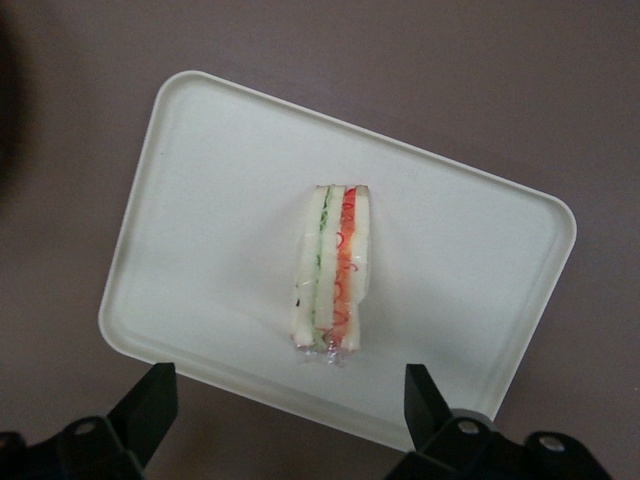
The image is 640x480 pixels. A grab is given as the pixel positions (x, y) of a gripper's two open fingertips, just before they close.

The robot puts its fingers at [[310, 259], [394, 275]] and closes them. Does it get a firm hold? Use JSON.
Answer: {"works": false, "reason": "finger_hits_object"}

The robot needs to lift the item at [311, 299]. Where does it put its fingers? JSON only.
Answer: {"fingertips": [[287, 262], [377, 268]]}

